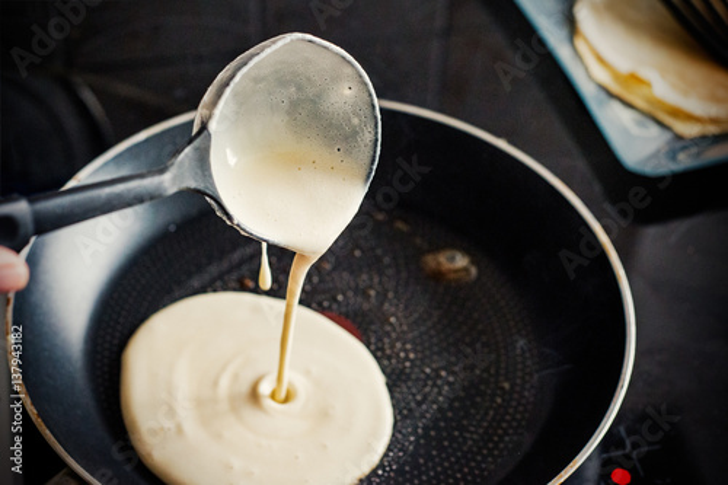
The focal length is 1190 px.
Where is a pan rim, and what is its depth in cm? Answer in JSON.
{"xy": [468, 130], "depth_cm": 52.8}
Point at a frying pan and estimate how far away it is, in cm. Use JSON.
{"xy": [421, 321], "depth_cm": 50.3}
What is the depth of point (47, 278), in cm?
47.3
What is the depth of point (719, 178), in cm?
54.3
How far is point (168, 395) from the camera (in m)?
0.464
